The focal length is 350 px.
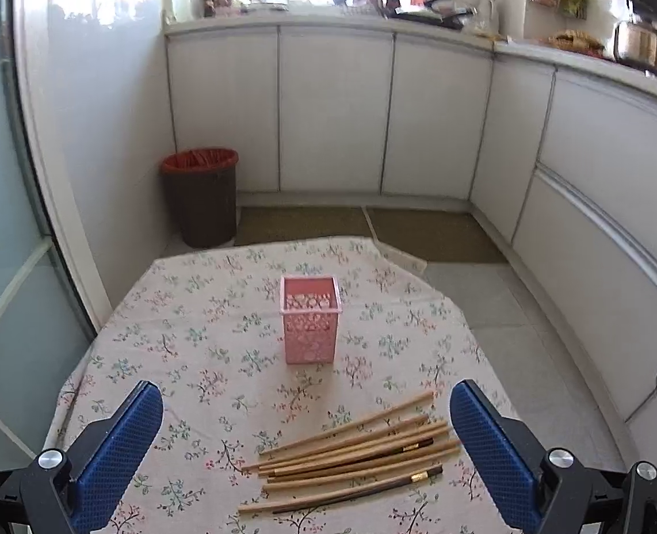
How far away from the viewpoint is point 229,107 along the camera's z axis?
115.6 centimetres

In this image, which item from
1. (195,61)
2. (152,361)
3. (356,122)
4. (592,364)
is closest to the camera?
(152,361)

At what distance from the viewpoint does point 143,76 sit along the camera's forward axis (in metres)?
0.856

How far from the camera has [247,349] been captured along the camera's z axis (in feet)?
1.633

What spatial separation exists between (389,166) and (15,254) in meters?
1.269

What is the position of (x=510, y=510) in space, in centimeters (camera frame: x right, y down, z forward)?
(4.8, 6.1, 6.6)

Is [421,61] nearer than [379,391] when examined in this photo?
No

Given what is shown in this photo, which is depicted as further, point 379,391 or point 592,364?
point 592,364

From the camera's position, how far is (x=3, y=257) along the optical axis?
11.54 inches

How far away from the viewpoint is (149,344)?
48.8 cm

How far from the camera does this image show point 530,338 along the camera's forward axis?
0.902m

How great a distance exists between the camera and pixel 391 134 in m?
1.269

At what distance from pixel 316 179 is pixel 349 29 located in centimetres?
59.9

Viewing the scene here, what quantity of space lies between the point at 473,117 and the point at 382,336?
1102 millimetres

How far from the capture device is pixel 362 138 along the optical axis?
127.5 cm

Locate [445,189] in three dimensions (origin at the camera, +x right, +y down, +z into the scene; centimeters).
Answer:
(49.7, -33.3, 142.6)

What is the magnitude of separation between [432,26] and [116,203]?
3.855 ft

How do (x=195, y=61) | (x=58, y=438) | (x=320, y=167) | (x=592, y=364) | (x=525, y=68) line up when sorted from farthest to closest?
(x=320, y=167) → (x=195, y=61) → (x=525, y=68) → (x=592, y=364) → (x=58, y=438)

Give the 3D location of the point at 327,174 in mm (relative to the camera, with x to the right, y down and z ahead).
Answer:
(-1, -363, 1356)

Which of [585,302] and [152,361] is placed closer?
[152,361]

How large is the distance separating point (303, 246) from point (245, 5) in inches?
54.01

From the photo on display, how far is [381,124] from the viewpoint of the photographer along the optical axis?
4.078ft

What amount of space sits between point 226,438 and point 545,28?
1.938 m
